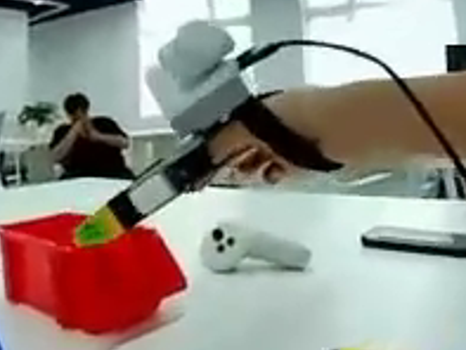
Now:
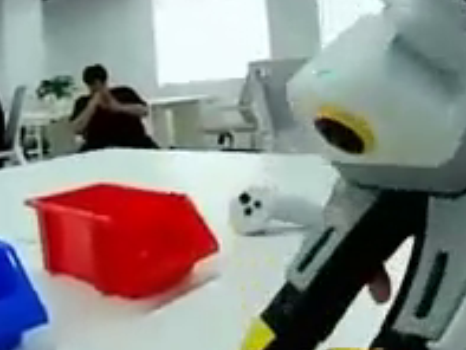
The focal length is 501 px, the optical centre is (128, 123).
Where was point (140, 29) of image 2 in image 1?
[126, 60]
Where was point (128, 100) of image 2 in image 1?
[109, 131]
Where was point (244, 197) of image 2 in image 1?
[217, 233]
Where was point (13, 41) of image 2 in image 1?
out of view
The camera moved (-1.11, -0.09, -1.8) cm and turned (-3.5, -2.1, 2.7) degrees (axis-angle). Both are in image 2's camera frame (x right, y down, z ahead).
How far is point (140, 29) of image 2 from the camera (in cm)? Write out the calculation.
Match in image 1: (126, 60)
Lens distortion: small
With the camera's turn undone = (126, 60) rotated by (3.5, 2.1, -2.7) degrees = (141, 28)
Parallax in x = 141 - 140 = 1 px, too small to triangulate
Estimated depth ≈ 581.1 cm
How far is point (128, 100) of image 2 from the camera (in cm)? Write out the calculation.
Match in image 1: (109, 131)
Lens distortion: small
With the camera's turn undone = (109, 131) rotated by (3.5, 2.1, -2.7) degrees = (127, 101)
Parallax in x = 127 - 128 = -1 px, too small to triangulate
Estimated depth ≈ 371.0 cm
